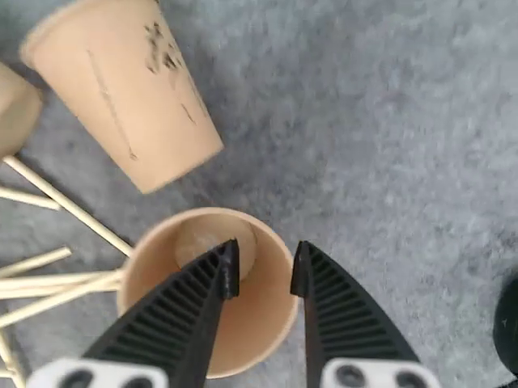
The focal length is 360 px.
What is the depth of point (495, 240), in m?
0.258
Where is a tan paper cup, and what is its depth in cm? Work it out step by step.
Pixel: (108, 56)
Edge pixels: (77, 116), (182, 58)
Apparent span = √((182 - 77)² + (116 - 58)²) = 120 px
Actual span ≈ 5.9 cm
Depth = focal length × actual span / apparent span = 360 × 5.9 / 120 = 17.7 cm
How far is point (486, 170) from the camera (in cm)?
25.4
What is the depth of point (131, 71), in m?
0.168
